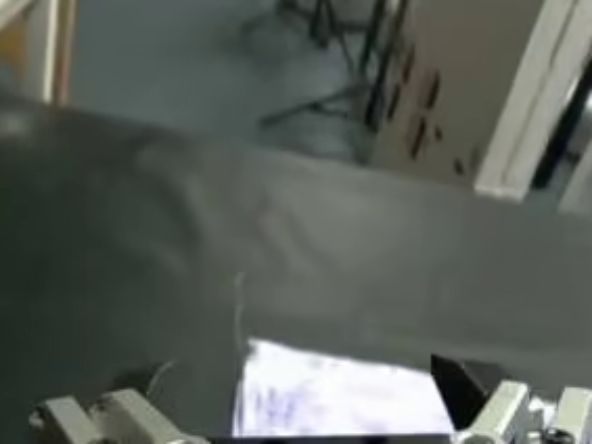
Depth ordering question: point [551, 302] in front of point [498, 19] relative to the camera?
yes
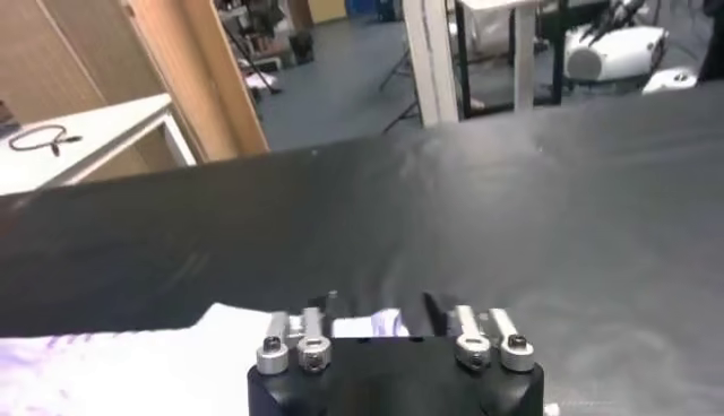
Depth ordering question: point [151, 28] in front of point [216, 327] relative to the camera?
no
